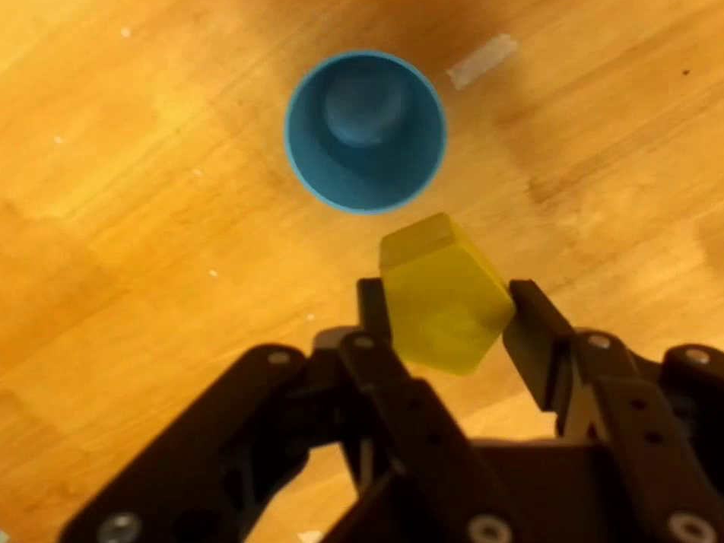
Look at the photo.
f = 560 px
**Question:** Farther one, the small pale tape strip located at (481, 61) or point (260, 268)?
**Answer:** point (260, 268)

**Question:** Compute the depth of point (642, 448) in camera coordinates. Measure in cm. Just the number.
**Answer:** 8.8

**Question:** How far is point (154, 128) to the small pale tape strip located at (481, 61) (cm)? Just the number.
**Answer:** 22.6

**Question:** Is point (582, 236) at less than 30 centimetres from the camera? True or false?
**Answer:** false

